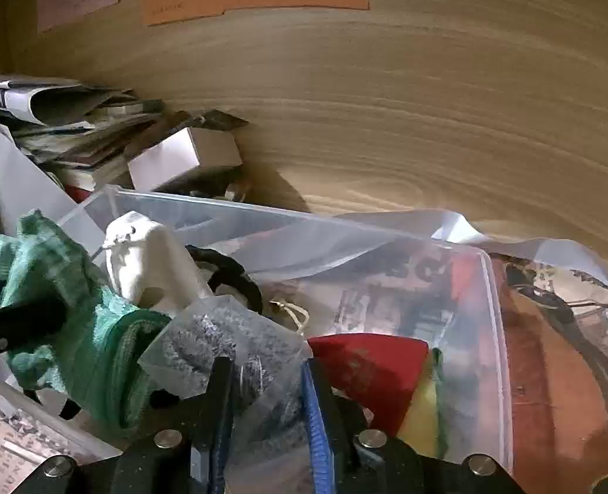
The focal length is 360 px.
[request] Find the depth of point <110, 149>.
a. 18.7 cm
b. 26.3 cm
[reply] b. 26.3 cm
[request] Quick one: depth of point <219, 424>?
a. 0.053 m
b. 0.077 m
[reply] b. 0.077 m
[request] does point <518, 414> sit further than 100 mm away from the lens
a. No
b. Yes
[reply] b. Yes
